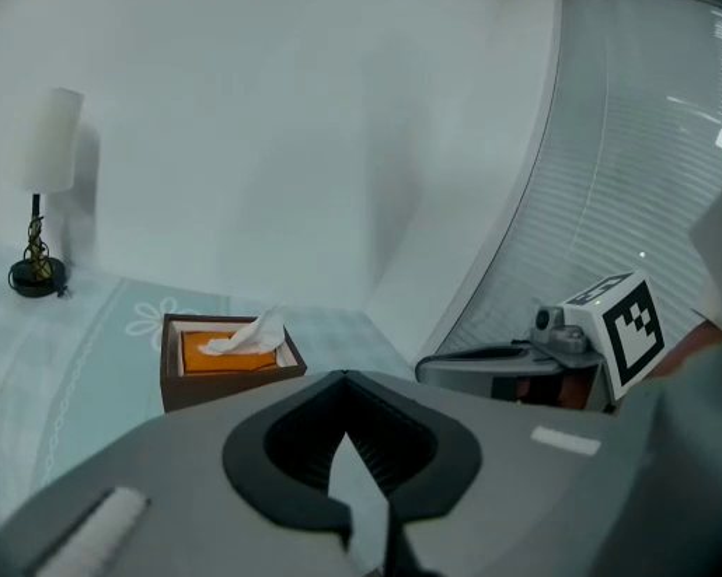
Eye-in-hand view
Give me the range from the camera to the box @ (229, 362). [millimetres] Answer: 252 mm
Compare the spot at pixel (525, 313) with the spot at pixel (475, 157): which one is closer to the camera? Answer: the spot at pixel (525, 313)
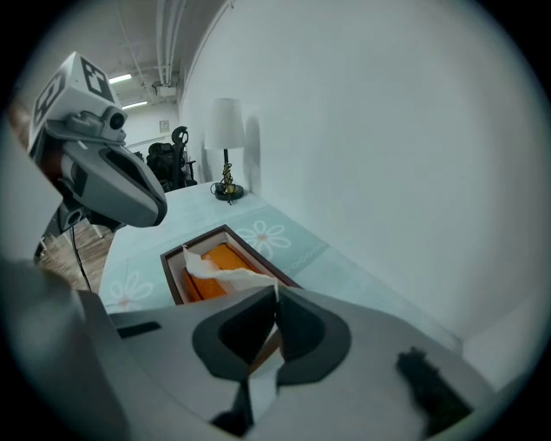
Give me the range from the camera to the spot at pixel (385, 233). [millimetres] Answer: 226 mm
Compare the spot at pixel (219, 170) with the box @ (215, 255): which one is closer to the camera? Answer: the box @ (215, 255)
